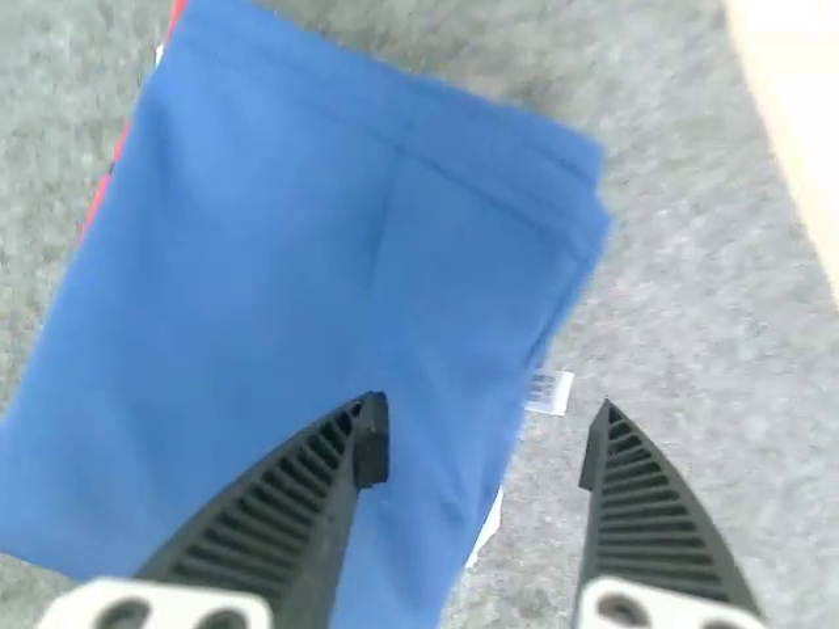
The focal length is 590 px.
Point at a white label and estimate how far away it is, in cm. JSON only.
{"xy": [549, 388], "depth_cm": 18.7}
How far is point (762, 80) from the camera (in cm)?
27.2
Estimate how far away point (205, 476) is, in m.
0.169
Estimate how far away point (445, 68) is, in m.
0.237
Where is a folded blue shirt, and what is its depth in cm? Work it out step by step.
Location: (316, 302)
Edges: (77, 251), (516, 438)
Apparent size = sqrt((516 - 77)^2 + (438 - 251)^2) = 477 px
Real size: about 13.8 cm
Depth = focal length * real size / apparent size = 590 * 13.8 / 477 = 17.1 cm
